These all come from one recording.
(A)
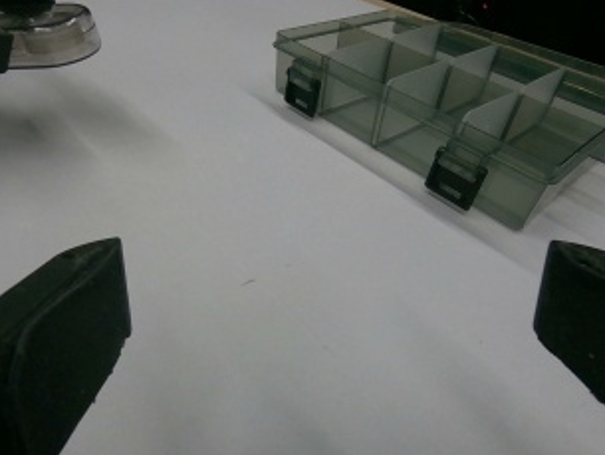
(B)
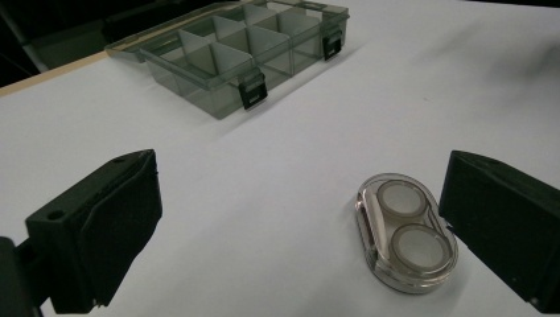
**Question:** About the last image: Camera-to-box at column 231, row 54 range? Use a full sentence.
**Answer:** The box at column 231, row 54 lies at roughly 26.6 centimetres from the camera.

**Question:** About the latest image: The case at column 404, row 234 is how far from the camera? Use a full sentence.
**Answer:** Measured from the camera, the case at column 404, row 234 is 14.2 centimetres away.

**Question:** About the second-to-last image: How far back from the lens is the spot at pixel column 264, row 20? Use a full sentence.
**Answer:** As far as I can tell, the spot at pixel column 264, row 20 is 42.9 centimetres from the camera.

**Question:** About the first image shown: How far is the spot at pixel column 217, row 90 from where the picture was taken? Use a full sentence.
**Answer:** The range from the camera to the spot at pixel column 217, row 90 is 30.6 centimetres.

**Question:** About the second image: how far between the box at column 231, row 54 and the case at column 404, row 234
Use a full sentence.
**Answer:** Measured point to point, the box at column 231, row 54 and the case at column 404, row 234 are 21.2 centimetres apart.

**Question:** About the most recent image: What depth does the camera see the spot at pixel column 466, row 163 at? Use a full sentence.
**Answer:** The picture puts the spot at pixel column 466, row 163 at a depth of 7.9 centimetres.

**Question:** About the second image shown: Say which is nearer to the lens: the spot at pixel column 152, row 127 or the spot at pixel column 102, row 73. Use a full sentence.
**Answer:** Depth-wise, of the spot at pixel column 152, row 127 and the spot at pixel column 102, row 73, the nearer is the spot at pixel column 152, row 127.

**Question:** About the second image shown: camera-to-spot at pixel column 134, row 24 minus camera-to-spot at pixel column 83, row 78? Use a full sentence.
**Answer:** Relative to the camera, the spot at pixel column 134, row 24 is deeper than the spot at pixel column 83, row 78 by 83.3 centimetres.

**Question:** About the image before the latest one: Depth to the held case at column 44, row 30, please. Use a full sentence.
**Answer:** The distance from the camera to the held case at column 44, row 30 is 19.5 centimetres.

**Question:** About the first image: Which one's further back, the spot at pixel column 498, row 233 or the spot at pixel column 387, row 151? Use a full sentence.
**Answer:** When the spot at pixel column 498, row 233 and the spot at pixel column 387, row 151 are compared by camera distance, the farther is the spot at pixel column 387, row 151.

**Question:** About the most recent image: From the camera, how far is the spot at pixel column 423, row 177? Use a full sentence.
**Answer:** The spot at pixel column 423, row 177 has a depth from the camera of 18.9 centimetres.

